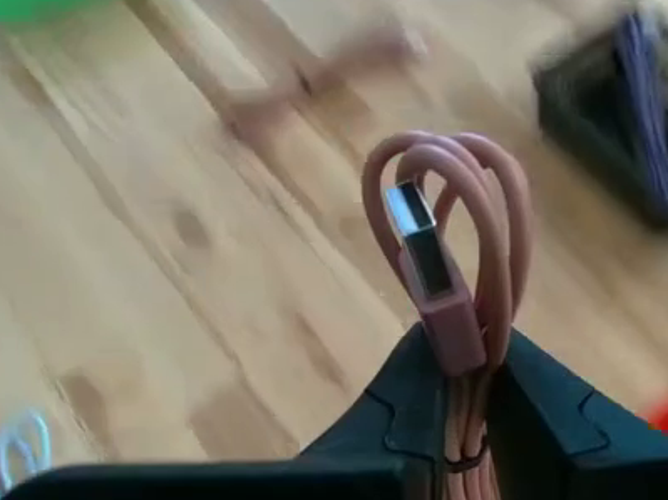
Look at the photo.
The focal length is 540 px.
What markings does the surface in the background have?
Wood grain with darker brown patches
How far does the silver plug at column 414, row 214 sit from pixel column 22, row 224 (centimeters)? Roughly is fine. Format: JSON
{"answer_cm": 39}
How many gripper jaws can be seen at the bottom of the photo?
There are two gripper jaws.
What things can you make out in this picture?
A pink USB cable, black gripper jaws, a dark container with something purple in it, a wooden surface, and blurry green, red and pale blue items
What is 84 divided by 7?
12
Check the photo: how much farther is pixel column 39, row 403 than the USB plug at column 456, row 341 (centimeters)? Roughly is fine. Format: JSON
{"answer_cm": 27}
